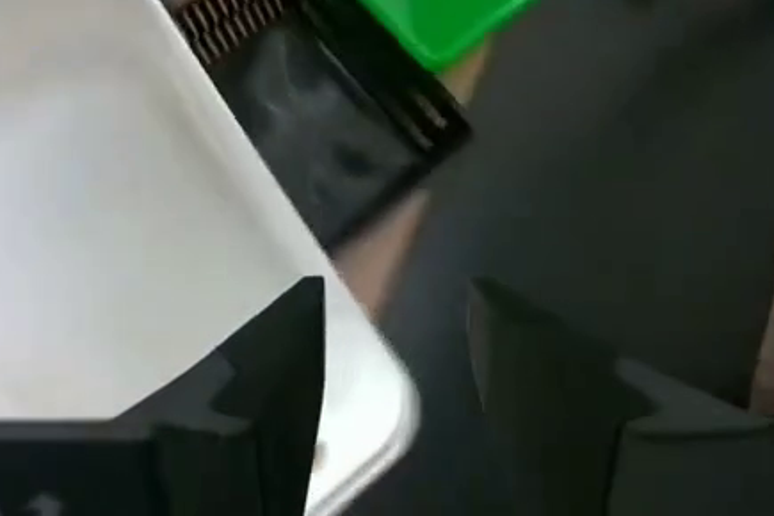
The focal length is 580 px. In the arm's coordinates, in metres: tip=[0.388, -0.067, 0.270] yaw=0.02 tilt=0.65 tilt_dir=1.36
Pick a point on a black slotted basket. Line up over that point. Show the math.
Black slotted basket: pixel (351, 118)
Where the gripper would land: (293, 346)
Error right in the picture: about 0.028 m
Error up in the picture: about 0.132 m
Picture right, in the arm's axes = (cos(yaw), sin(yaw)) = (cos(0.02), sin(0.02)) = (1.000, 0.020)
Picture up, in the arm's axes = (-sin(yaw), cos(yaw)) = (-0.020, 1.000)
Move = error right * picture right + error up * picture up = 0.028 * (1.000, 0.020) + 0.132 * (-0.020, 1.000) = (0.025, 0.133) m
New position = tip + move = (0.388, -0.067) + (0.025, 0.133) = (0.413, 0.066) m
Distance to move = sqrt(0.025^2 + 0.133^2) = 0.135 m
Lined up before the move (within 0.02 m)? 0.135 >= 0.02, so no
